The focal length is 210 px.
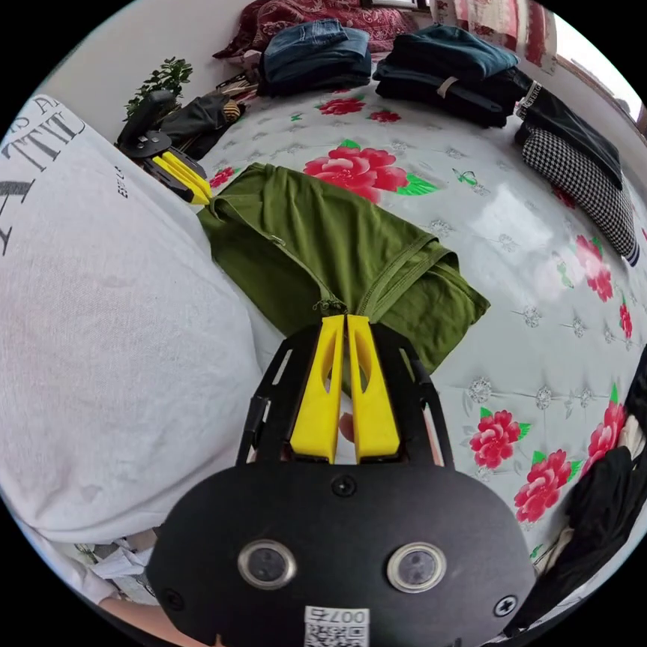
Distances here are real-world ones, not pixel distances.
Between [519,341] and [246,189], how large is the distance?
56.6 cm

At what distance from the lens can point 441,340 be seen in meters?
0.234

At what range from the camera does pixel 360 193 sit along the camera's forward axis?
1.056 feet

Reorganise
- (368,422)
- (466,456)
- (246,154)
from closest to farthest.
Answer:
(368,422) < (466,456) < (246,154)

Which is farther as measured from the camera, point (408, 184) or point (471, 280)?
point (408, 184)

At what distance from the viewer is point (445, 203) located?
0.281 metres

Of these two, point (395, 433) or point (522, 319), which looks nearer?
point (395, 433)

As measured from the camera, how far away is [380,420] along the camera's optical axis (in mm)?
65

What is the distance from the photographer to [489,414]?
0.678ft

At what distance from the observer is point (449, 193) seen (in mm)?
284

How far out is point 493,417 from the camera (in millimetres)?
204

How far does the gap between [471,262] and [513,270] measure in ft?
0.252

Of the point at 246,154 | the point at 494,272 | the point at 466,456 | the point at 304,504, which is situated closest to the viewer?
the point at 304,504

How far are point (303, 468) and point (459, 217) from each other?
376mm

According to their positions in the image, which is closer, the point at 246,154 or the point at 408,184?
the point at 408,184

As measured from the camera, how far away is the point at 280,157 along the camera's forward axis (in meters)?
0.406

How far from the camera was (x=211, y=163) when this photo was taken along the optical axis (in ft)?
1.612

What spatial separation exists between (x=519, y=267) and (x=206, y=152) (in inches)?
36.14

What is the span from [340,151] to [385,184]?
150mm

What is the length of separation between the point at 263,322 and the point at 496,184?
19.56 inches

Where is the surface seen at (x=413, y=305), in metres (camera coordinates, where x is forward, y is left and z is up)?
(0.254, -0.115, 0.023)

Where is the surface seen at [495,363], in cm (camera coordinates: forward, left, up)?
(21.8, -22.6, -5.3)

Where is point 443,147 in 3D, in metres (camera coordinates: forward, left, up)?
(0.311, -0.250, 0.380)
